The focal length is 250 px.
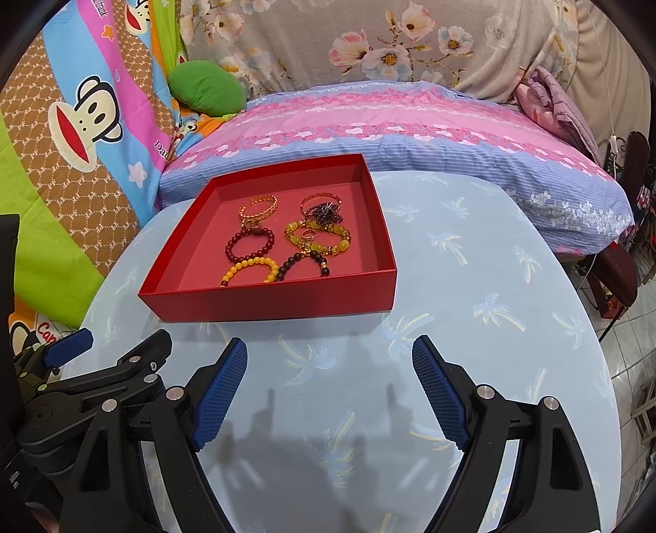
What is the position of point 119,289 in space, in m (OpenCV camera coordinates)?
(-0.314, 0.020, 0.284)

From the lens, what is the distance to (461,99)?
2.500ft

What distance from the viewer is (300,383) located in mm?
181

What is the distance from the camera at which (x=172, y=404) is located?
62 mm

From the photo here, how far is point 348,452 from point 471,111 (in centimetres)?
96.1

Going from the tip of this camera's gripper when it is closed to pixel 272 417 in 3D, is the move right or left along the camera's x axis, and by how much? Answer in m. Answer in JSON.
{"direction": "left", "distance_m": 0.043}

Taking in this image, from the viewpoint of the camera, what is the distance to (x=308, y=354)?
19.7cm

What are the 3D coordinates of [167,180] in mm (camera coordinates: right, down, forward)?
(-364, -215, 457)

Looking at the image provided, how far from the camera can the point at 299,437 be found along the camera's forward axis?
0.153m

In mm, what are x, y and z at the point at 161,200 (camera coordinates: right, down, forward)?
(-390, -175, 480)

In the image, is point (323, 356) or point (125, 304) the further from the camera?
point (125, 304)

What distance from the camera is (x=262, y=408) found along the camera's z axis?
0.169 m

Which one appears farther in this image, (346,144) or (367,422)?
(346,144)

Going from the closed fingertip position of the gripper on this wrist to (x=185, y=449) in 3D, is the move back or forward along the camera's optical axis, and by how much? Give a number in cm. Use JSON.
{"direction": "back", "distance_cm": 8.3}

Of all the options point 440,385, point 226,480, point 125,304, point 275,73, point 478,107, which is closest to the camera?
point 440,385

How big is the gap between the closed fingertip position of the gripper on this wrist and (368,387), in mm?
69

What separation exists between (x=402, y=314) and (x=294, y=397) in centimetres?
11.2

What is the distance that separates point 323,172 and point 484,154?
308mm

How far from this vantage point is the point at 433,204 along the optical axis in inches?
12.17

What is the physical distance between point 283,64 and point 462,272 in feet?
3.805

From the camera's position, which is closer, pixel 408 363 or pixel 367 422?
pixel 367 422

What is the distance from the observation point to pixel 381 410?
15.9 centimetres

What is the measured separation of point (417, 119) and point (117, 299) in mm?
718

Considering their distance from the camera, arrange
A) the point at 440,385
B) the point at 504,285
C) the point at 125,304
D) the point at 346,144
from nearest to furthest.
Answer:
the point at 440,385
the point at 504,285
the point at 125,304
the point at 346,144

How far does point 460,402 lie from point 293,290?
5.68 inches

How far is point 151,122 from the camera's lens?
42.9cm

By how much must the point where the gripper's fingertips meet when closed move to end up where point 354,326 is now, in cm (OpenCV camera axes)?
(2.0, 0.5, 8.0)
